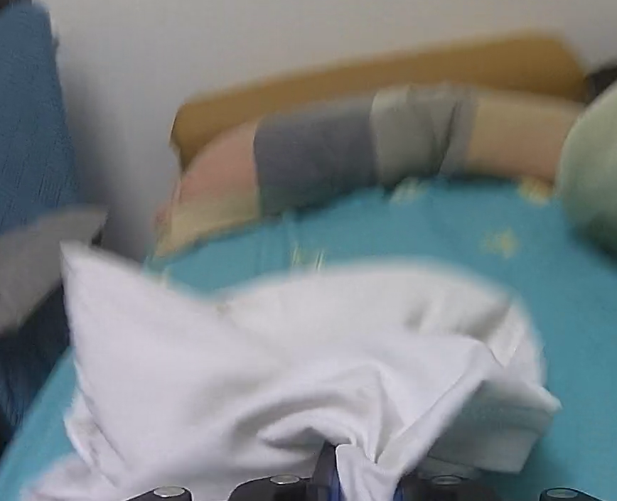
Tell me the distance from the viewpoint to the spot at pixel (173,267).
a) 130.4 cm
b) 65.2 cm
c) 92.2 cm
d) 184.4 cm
b)
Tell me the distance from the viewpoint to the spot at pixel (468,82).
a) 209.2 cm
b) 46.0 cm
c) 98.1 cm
c)
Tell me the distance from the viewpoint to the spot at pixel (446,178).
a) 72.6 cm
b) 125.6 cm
a)
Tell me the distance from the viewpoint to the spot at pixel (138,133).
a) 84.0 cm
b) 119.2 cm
b)
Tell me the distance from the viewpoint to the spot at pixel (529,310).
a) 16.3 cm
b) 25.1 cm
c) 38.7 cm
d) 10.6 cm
c)
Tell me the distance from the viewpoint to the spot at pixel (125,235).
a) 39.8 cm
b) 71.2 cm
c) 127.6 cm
c)
